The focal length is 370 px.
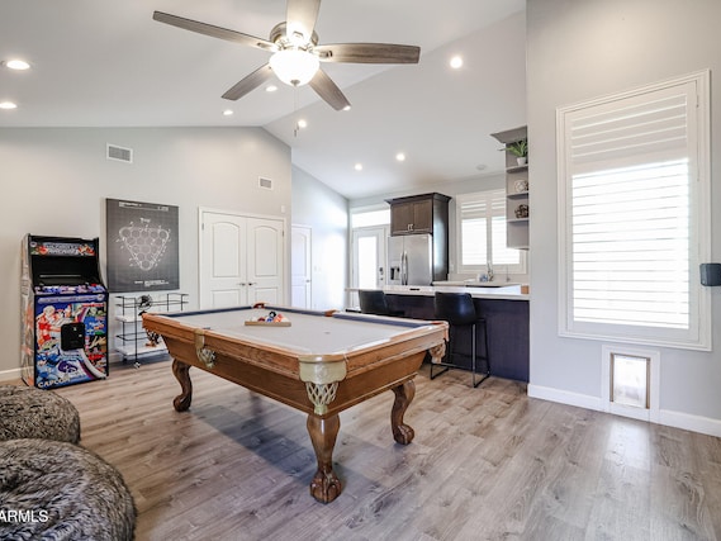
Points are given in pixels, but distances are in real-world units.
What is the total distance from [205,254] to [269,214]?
4.26ft

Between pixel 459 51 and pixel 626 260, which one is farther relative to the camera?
pixel 459 51

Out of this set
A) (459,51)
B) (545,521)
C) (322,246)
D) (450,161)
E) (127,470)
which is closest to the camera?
(545,521)

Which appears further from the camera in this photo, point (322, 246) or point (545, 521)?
point (322, 246)

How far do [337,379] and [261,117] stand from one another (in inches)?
196

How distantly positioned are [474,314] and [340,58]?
2.55 metres

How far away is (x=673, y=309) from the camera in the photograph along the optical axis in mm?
2655

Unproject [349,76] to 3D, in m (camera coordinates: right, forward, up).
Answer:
(-0.14, 4.67, 2.43)

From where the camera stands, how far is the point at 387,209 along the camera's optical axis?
835 cm

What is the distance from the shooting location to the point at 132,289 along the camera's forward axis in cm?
467

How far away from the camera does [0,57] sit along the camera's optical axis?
253cm

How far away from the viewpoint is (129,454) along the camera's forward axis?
2.33 m

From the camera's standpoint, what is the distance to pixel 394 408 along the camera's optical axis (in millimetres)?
2444

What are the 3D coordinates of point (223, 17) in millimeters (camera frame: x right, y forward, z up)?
(-1073, 2924, 1989)

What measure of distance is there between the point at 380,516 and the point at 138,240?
4.45 metres

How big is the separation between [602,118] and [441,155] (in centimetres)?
357

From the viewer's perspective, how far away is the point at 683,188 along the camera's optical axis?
8.56 ft

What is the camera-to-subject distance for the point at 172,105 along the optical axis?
4266 millimetres

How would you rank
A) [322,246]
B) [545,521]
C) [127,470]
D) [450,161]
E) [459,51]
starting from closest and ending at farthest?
[545,521] → [127,470] → [459,51] → [450,161] → [322,246]

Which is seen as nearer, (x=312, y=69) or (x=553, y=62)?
(x=312, y=69)

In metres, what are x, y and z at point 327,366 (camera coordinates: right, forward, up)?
(-0.14, 1.60, -0.41)

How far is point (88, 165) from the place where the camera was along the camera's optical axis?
4.35m

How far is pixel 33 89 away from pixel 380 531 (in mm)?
4087
